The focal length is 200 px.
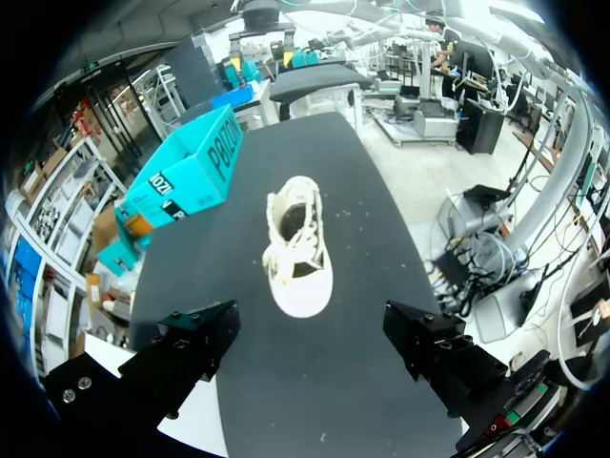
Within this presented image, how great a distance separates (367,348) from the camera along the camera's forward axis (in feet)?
0.82

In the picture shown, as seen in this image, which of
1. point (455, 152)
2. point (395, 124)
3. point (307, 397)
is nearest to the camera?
point (307, 397)

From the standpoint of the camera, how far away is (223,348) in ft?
0.27

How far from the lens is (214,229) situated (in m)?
0.44

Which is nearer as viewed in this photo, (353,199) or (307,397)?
(307,397)

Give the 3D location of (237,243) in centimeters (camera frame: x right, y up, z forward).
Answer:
(-15.0, -1.8, 39.9)

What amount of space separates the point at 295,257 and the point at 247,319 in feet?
0.47

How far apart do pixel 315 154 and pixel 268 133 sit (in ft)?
0.91

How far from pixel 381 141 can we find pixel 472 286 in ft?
5.12

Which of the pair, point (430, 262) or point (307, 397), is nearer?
point (307, 397)

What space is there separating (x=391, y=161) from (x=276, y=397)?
1.76m

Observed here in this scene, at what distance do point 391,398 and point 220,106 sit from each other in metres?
1.78

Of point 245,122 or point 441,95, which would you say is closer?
point 245,122

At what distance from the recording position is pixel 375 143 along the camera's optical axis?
1.75m

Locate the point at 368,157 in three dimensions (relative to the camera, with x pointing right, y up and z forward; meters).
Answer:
(0.152, 0.202, 0.488)

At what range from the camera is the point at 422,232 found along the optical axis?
1.05 m

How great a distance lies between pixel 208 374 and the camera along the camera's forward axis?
6.4cm

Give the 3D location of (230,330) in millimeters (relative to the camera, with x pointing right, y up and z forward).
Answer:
(-42, -50, 92)

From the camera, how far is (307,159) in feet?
1.71

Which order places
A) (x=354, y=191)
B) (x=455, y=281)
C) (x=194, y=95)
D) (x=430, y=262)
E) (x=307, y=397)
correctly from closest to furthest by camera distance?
(x=307, y=397) → (x=354, y=191) → (x=455, y=281) → (x=430, y=262) → (x=194, y=95)

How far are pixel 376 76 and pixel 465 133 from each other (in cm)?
177.0

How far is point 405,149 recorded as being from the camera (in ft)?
5.42

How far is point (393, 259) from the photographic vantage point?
0.32m
